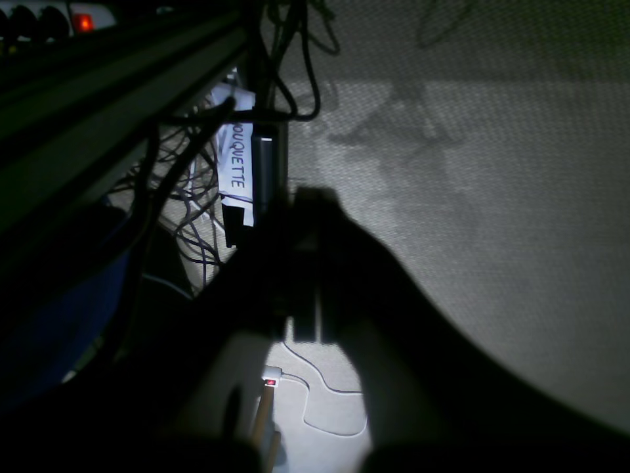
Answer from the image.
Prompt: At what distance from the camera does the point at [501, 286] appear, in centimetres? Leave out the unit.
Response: 72.9

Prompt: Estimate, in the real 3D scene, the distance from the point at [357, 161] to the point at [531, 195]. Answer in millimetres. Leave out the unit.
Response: 304

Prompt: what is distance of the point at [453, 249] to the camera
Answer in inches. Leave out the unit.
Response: 27.1

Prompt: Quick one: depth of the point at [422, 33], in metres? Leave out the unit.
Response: 0.503

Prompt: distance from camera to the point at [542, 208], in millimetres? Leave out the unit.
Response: 633

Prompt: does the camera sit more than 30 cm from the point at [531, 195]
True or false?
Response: True

